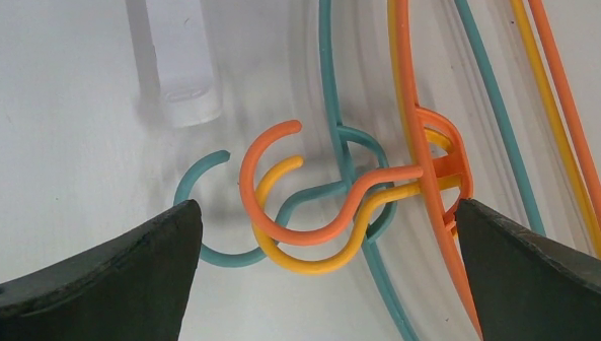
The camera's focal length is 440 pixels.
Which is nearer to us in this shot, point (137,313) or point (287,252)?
point (137,313)
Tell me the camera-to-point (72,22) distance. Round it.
27 cm
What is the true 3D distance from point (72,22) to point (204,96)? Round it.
11 cm
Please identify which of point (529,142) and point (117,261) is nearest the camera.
point (117,261)
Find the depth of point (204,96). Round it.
23 cm
